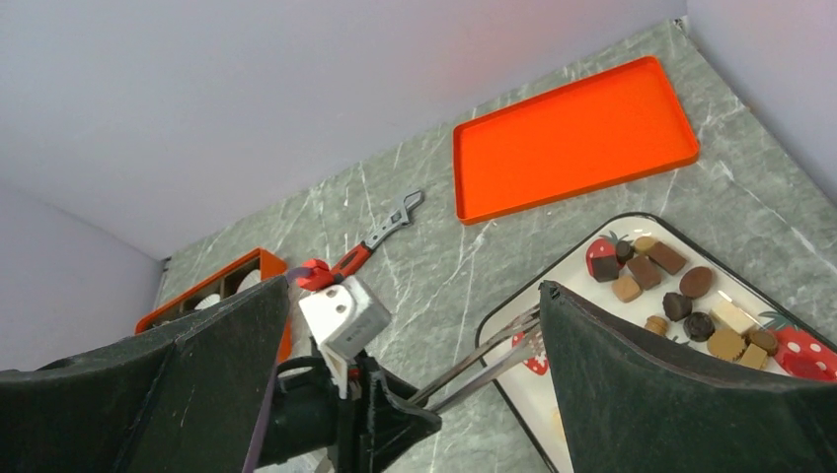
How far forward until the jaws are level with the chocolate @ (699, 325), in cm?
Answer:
approximately 12.0 centimeters
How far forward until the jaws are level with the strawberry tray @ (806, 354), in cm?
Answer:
approximately 7.9 centimeters
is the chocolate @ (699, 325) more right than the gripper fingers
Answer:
yes
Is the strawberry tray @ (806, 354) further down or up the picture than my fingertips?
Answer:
down
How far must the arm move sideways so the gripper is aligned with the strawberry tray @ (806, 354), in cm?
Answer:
34.0 centimeters to the right
